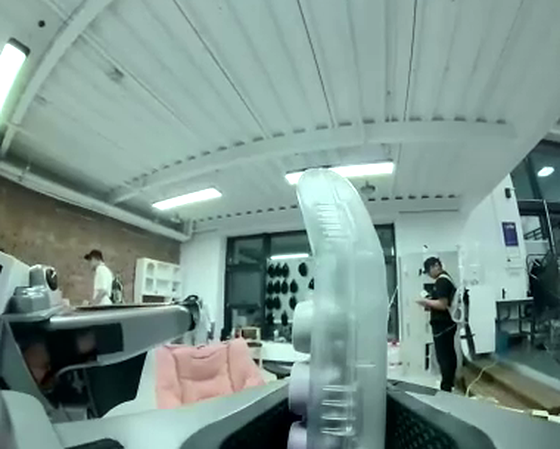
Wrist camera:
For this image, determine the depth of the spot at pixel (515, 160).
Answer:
That's 1.65 m.
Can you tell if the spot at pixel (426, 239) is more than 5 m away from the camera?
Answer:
No.
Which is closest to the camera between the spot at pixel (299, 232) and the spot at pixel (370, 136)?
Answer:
The spot at pixel (370, 136) is nearer.
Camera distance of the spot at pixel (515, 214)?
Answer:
About 2.65 m from the camera.
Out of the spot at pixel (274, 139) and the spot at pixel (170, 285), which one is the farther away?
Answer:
The spot at pixel (170, 285) sits farther back.
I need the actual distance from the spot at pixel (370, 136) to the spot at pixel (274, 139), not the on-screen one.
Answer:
Roughly 1.02 m.
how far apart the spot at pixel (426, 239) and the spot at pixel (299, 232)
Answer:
It comes to 2.42 m.
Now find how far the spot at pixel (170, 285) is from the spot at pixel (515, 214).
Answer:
It comes to 6.86 m.
